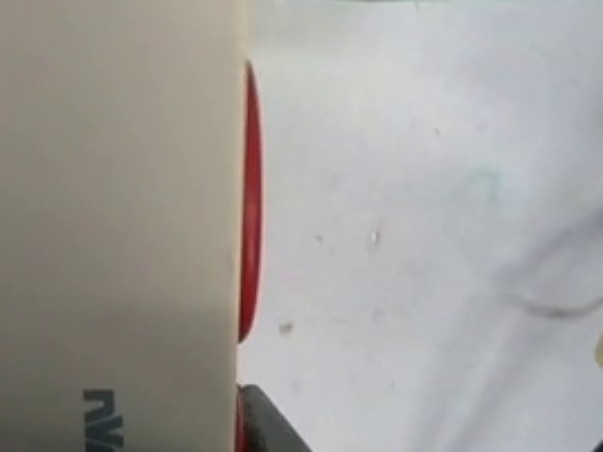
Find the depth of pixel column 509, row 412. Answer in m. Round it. 0.26 m
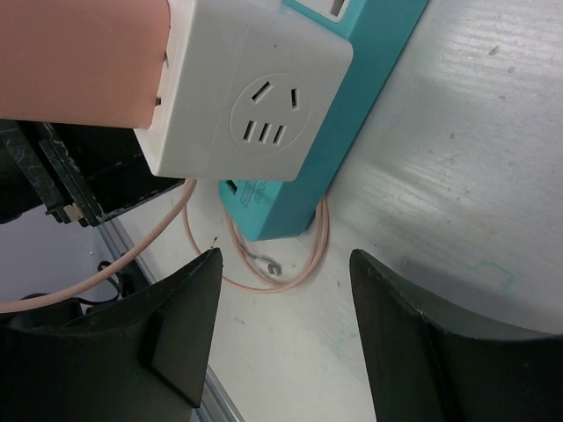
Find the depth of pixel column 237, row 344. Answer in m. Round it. 0.28 m
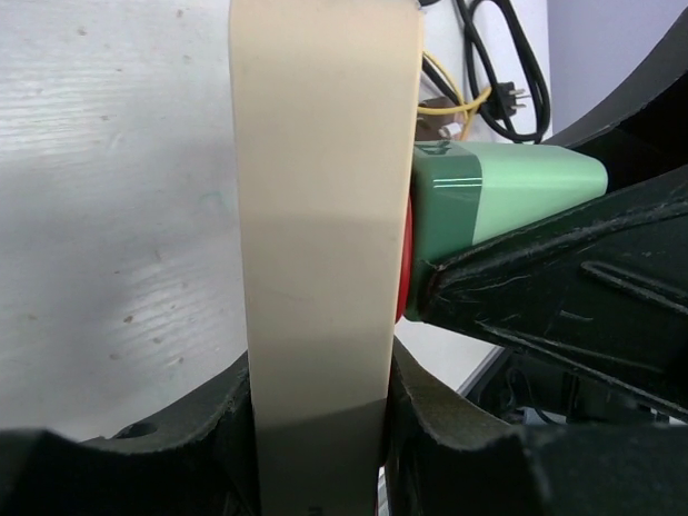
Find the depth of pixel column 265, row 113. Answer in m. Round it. 0.07 m
